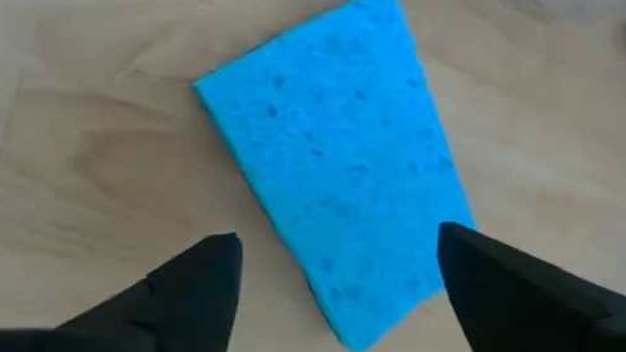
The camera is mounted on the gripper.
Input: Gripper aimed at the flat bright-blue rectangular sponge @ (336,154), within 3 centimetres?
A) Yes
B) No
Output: A)
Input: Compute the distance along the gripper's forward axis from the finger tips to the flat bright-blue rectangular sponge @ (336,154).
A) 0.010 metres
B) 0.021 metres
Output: B)
